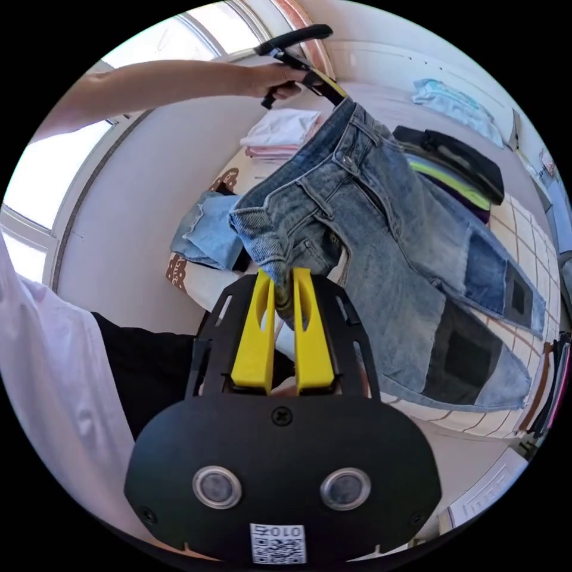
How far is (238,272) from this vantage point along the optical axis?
0.476m

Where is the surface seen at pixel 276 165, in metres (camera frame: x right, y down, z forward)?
(-0.038, -0.494, 0.549)

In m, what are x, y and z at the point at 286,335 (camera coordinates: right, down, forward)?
(0.003, 0.109, 0.404)

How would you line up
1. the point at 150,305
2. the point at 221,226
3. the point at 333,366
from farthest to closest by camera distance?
1. the point at 150,305
2. the point at 221,226
3. the point at 333,366

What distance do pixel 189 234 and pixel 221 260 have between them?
235mm

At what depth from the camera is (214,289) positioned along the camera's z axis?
1.681ft

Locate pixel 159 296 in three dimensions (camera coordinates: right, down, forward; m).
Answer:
(-0.609, 0.026, 0.667)

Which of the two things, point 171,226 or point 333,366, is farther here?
point 171,226

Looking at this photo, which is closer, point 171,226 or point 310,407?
point 310,407

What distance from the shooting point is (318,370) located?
6.4cm

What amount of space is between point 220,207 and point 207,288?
0.269 metres

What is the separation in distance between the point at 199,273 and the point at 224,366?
0.576 meters

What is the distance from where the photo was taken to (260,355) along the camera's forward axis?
6.8 centimetres

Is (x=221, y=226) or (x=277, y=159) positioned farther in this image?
(x=277, y=159)

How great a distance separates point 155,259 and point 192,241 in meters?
0.302

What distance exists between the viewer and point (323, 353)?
0.228 ft

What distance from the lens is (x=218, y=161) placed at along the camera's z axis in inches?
24.52

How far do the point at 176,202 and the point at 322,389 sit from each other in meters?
0.817

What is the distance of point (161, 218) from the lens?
1.784ft

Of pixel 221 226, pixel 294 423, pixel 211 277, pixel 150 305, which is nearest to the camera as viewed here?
pixel 294 423

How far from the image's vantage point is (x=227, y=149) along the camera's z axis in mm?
622

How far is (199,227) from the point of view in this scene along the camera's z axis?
491mm
